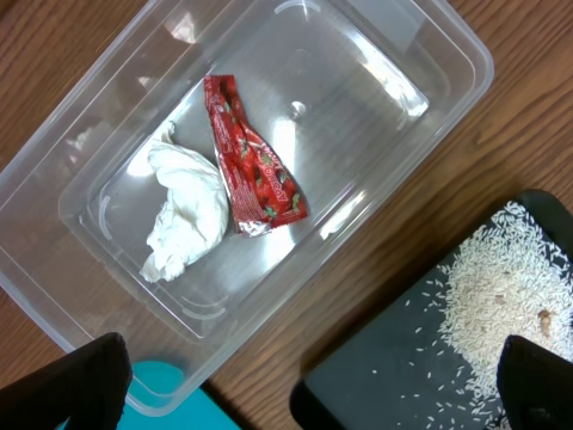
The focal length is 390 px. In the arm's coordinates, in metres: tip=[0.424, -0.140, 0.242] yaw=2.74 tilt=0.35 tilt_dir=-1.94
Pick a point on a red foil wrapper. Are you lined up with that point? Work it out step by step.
Red foil wrapper: pixel (269, 204)
Where the gripper would land: (316, 250)
Offset right in the image ≈ -0.039 m
Offset up in the image ≈ 0.025 m
Image right, in the arm's axes = (cos(yaw), sin(yaw)) = (cos(2.74), sin(2.74)) = (-0.920, 0.391)
Image up, in the arm's axes = (-sin(yaw), cos(yaw)) = (-0.391, -0.920)
Move = offset right × image right + offset up × image up = -0.039 × (-0.920, 0.391) + 0.025 × (-0.391, -0.920) = (0.026, -0.038) m
Target = tip + move = (0.424, -0.140) + (0.026, -0.038) = (0.450, -0.178) m
Distance to move = √(0.026² + (-0.038)²) = 0.046 m
Lined up (within 0.02 m)? 0.046 ≥ 0.02, so no
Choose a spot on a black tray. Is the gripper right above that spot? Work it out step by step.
Black tray: pixel (356, 394)
Where the gripper would land: (316, 250)
Offset right in the image ≈ 0.036 m
Offset up in the image ≈ -0.150 m
Image right, in the arm's axes = (cos(yaw), sin(yaw)) = (cos(2.74), sin(2.74)) = (-0.920, 0.391)
Image up, in the arm's axes = (-sin(yaw), cos(yaw)) = (-0.391, -0.920)
Move = offset right × image right + offset up × image up = 0.036 × (-0.920, 0.391) + (-0.150) × (-0.391, -0.920) = (0.026, 0.152) m
Target = tip + move = (0.424, -0.140) + (0.026, 0.152) = (0.450, 0.012) m
Distance to move = √(0.026² + 0.152²) = 0.154 m
Lined up (within 0.02 m)? 0.154 ≥ 0.02, so no
